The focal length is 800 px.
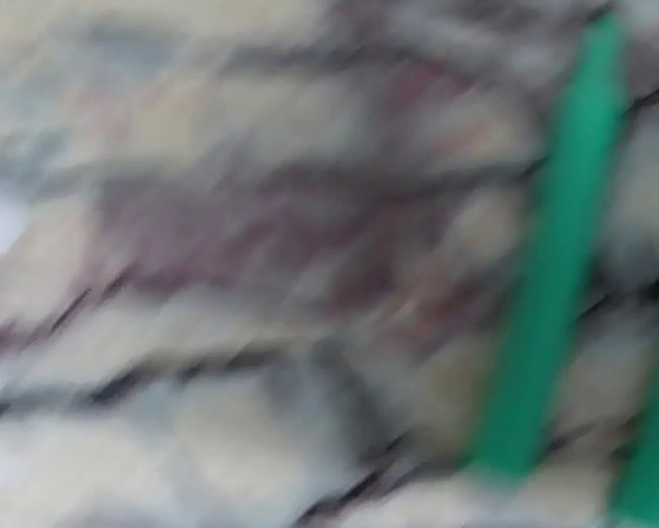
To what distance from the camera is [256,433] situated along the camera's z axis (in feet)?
0.579

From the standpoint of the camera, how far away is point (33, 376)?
0.176 meters

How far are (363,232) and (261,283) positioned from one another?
1.03 inches

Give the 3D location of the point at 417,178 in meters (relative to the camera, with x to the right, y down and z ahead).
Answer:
(0.021, -0.020, 0.184)

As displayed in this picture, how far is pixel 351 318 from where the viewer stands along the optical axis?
180mm

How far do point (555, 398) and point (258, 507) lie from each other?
0.241 ft

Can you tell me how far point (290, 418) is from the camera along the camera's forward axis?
177mm

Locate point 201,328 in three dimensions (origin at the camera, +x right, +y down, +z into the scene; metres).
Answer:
(-0.029, 0.015, 0.179)

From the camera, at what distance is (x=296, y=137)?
184 millimetres

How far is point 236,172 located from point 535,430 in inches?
3.53

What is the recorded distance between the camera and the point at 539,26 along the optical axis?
7.46 inches

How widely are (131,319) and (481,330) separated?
0.081 meters

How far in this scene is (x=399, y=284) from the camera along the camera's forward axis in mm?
181

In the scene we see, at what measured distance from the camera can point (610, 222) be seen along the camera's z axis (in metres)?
0.184

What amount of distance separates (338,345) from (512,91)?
0.075 metres

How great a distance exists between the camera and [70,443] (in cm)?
17.5

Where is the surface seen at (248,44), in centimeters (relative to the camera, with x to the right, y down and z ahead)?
(-1.9, -5.3, 18.7)

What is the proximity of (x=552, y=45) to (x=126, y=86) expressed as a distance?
0.106 meters
